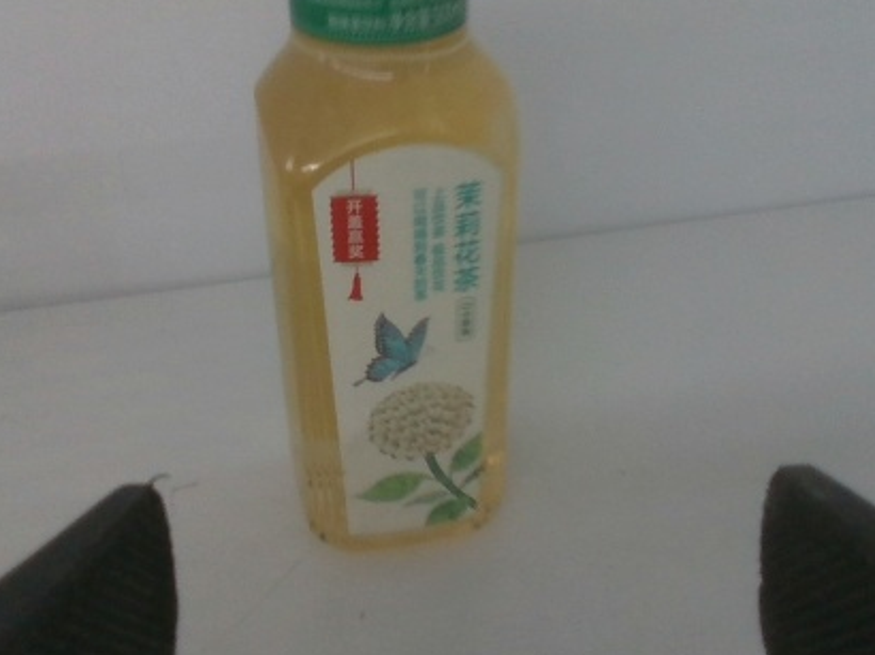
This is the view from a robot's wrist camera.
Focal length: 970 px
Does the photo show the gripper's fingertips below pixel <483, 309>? Yes.
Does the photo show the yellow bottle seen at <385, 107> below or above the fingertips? The yellow bottle seen at <385, 107> appears above the fingertips in the photo.
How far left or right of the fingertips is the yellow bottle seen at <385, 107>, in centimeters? 1.4 cm to the left, more or less.
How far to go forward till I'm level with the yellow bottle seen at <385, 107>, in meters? Approx. 0.107 m.
